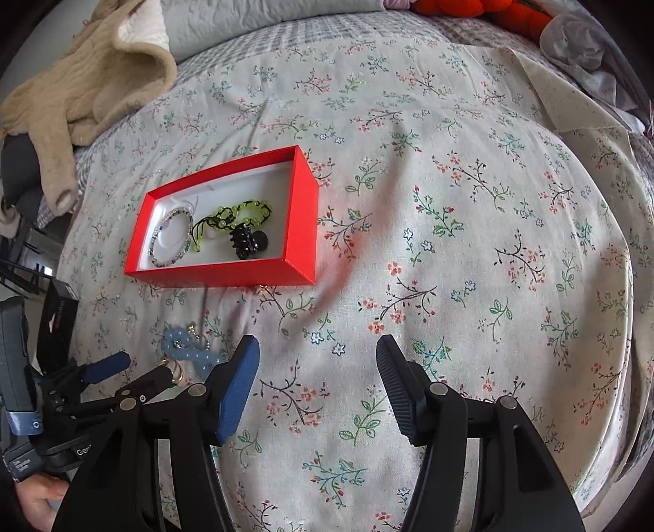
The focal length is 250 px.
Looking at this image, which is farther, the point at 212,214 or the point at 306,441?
the point at 212,214

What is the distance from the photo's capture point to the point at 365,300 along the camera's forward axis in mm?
182

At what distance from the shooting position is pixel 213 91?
1.053 ft

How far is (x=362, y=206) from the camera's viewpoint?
21.0cm

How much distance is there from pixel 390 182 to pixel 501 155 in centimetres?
13.5

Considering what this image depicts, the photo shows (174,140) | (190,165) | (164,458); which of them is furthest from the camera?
(174,140)

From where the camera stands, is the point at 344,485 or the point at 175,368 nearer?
the point at 344,485

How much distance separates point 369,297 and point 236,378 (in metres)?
0.12

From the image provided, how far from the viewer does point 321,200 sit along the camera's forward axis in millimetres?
221

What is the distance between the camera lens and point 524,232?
0.17 meters

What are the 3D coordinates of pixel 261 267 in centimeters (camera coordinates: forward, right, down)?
(15.7, -3.7, -0.6)

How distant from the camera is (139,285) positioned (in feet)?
0.81

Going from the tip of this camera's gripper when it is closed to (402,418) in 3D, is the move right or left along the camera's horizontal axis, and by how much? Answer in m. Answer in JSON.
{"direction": "right", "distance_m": 0.028}

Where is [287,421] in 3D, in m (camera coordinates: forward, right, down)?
(0.159, -0.023, 0.104)

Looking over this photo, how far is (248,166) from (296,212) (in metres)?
0.07

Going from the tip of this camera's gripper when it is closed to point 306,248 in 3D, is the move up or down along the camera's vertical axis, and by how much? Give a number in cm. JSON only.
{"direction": "up", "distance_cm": 5.7}

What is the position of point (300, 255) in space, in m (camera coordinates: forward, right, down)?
(0.167, -0.013, -0.014)

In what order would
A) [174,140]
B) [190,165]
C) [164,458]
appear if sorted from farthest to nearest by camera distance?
[174,140] → [190,165] → [164,458]

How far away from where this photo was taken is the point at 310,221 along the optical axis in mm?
194

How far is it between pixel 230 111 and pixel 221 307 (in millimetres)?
325

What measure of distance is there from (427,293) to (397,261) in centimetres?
3.3

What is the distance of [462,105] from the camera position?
23.5cm

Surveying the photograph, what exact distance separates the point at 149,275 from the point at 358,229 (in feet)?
0.63

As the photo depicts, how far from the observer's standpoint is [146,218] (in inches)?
8.59

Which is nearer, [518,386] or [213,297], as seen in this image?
[518,386]

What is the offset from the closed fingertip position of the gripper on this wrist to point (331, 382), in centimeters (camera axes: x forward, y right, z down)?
(4.1, 0.7, 3.9)

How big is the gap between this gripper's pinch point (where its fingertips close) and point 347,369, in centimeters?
5.6
